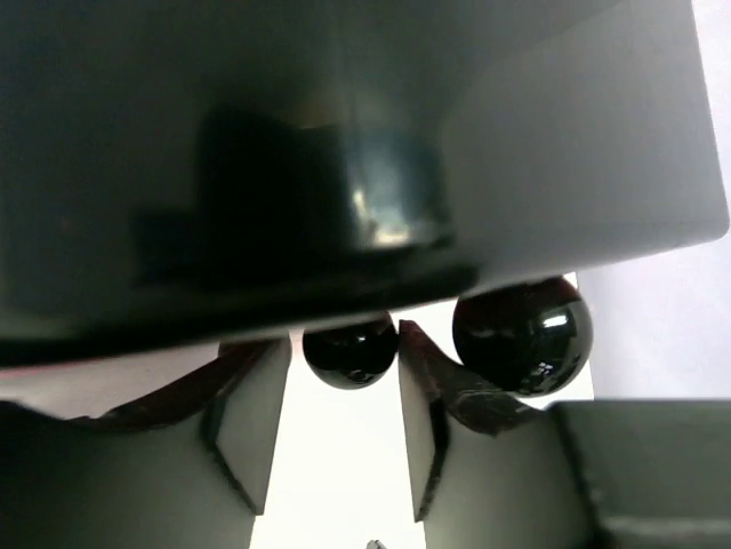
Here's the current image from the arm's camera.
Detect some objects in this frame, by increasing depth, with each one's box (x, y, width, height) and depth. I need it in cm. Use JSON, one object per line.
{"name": "shiny black ball", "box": [452, 278, 141, 118], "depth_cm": 9.8}
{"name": "shiny black ball", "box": [303, 315, 94, 74], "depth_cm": 12.8}

